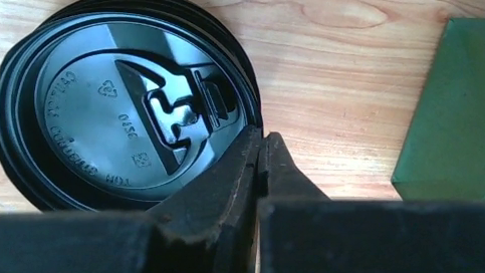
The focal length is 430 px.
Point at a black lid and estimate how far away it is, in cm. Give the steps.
Pixel: (124, 101)
Edges: (12, 181), (219, 23)
Size in the image = sqrt((219 - 12)^2 + (181 - 23)^2) = 260 px
Physical size: about 9.5 cm
Depth = focal length * physical size / size in the image = 430 * 9.5 / 260 = 15.7 cm
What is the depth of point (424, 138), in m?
0.236
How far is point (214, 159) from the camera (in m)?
0.168
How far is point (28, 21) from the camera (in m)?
0.159
